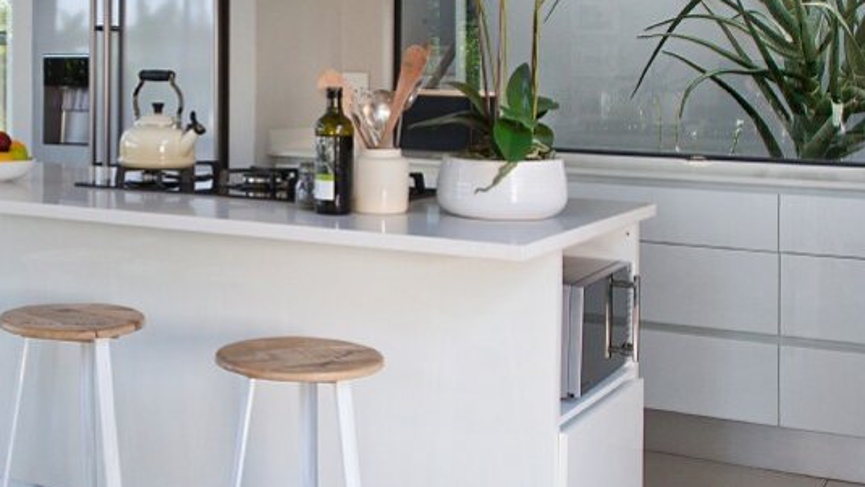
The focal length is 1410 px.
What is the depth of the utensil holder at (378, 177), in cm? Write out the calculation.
Opposite edges: (381, 148), (381, 215)
Real size ≈ 15.1 cm
Apparent size = 215 - 148 = 67 px
Distance = focal length * real size / apparent size = 1410 * 15.1 / 67 = 317.8 cm
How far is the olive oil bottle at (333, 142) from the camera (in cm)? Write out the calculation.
Opposite edges: (337, 86), (331, 215)
Real size ≈ 28.3 cm
Apparent size = sqrt((337 - 331)^2 + (215 - 86)^2) = 129 px
Distance = focal length * real size / apparent size = 1410 * 28.3 / 129 = 309.3 cm
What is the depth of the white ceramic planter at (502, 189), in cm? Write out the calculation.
Opposite edges: (437, 189), (568, 189)
Real size ≈ 28.3 cm
Apparent size = 568 - 437 = 131 px
Distance = focal length * real size / apparent size = 1410 * 28.3 / 131 = 304.6 cm
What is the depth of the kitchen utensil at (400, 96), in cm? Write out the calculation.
Opposite edges: (420, 44), (387, 148)
Real size ≈ 23.6 cm
Apparent size = sqrt((420 - 387)^2 + (148 - 44)^2) = 109 px
Distance = focal length * real size / apparent size = 1410 * 23.6 / 109 = 305.3 cm
